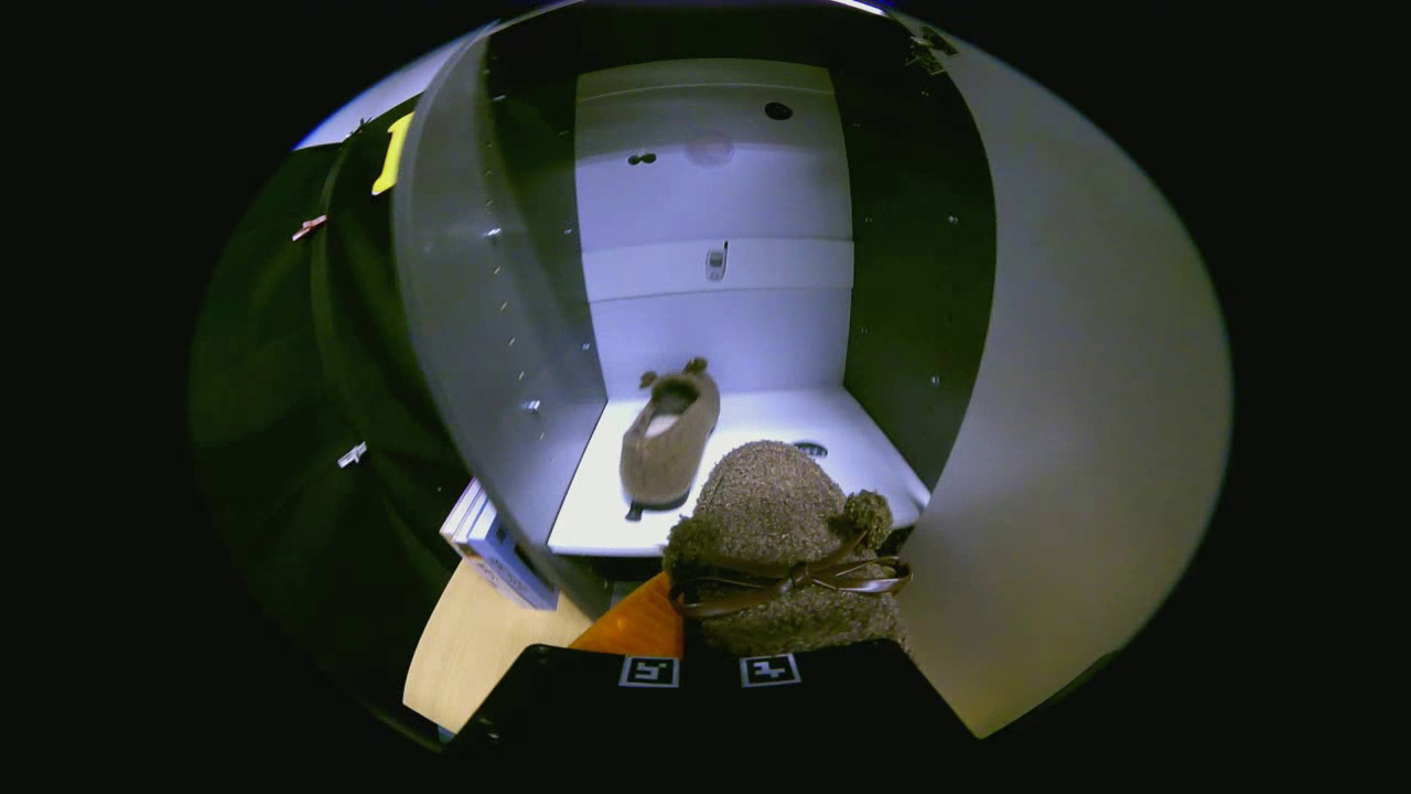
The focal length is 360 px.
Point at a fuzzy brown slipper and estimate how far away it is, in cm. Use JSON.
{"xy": [664, 442], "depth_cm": 28.2}
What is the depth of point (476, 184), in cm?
15.7
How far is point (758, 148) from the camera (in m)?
0.32
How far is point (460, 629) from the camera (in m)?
0.39
